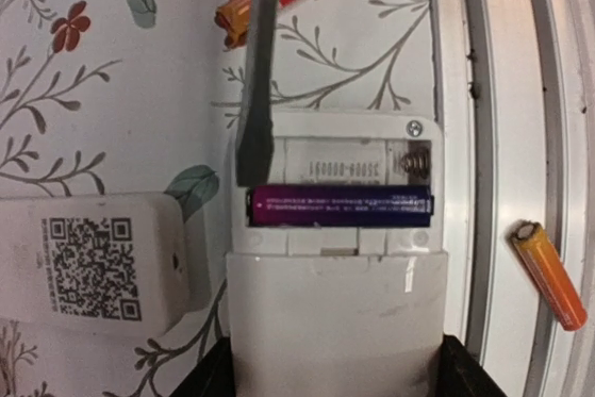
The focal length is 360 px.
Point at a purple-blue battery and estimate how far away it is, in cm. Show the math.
Location: (276, 205)
Edges: (248, 206), (432, 206)
Size in pixels = 432 − 248 = 184 px
True size ≈ 4.4 cm
Distance = focal length × true size ÷ size in pixels = 360 × 4.4 ÷ 184 = 8.6 cm
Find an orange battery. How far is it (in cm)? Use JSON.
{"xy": [541, 257], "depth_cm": 9.6}
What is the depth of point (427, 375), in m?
0.083
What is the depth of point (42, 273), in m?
0.071
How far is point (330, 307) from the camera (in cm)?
8.2
